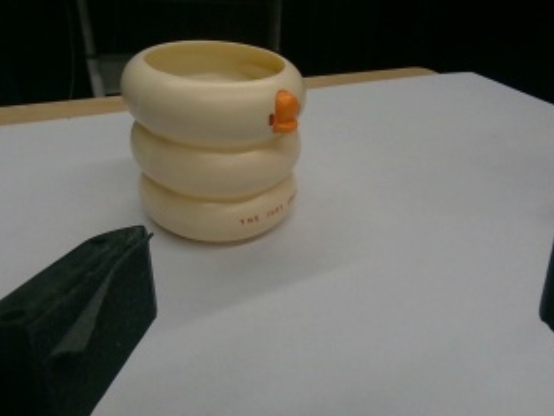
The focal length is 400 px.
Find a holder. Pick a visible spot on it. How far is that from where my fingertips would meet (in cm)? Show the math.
Where the fingertips would meet: pixel (343, 248), depth: about 11.4 cm
Holder: pixel (215, 139), depth: about 20.5 cm
Ahead = object depth - fingertip depth = 20.5 - 11.4 = 9.1 cm
Right of the fingertips: about -5.8 cm
Down from the fingertips: about -5.0 cm
Distance = sqrt(ahead^2 + right^2 + down^2) = sqrt(9.1^2 + (-5.8)^2 + (-5.0)^2) = 11.9 cm
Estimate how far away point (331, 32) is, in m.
1.649
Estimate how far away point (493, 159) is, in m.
0.397
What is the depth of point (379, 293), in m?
0.232
